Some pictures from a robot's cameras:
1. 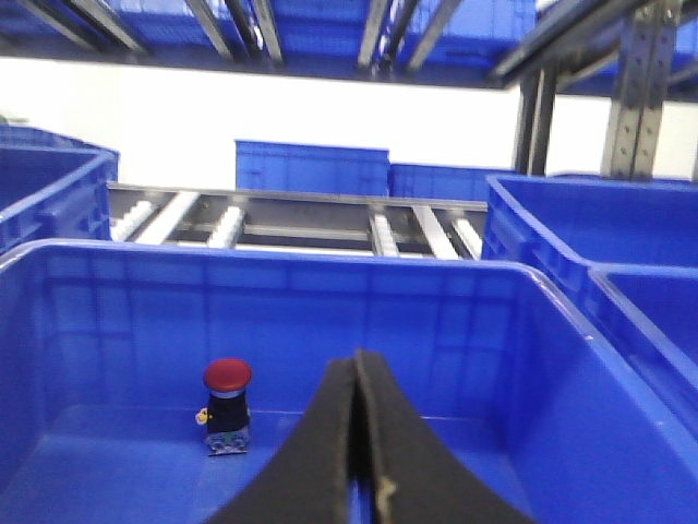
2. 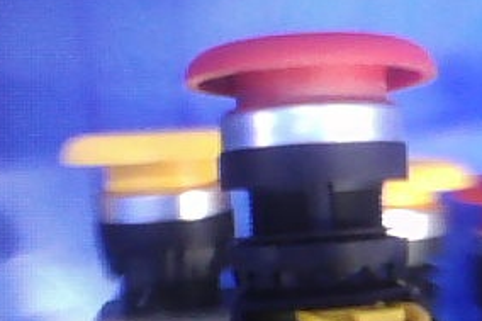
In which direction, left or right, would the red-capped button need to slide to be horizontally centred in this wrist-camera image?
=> left
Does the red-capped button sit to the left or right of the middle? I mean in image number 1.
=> left
